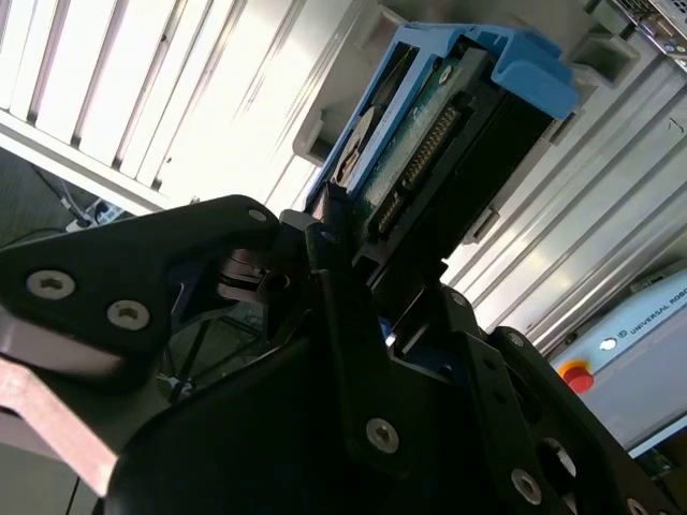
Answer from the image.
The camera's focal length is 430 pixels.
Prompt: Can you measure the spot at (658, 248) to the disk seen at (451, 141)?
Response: 46.3 centimetres

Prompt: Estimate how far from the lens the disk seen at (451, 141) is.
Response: I'd say 11.0 centimetres.

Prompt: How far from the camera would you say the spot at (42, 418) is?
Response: Maybe 6.3 centimetres.

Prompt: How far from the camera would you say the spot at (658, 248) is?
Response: 45.1 centimetres from the camera.

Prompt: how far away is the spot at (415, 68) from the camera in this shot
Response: Roughly 14.9 centimetres from the viewpoint.

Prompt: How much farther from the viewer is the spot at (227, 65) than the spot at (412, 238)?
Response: 24.4 centimetres, approximately.

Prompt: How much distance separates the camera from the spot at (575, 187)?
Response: Somewhere near 41.7 centimetres.

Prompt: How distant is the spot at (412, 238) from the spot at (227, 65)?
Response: They're about 31.5 centimetres apart.

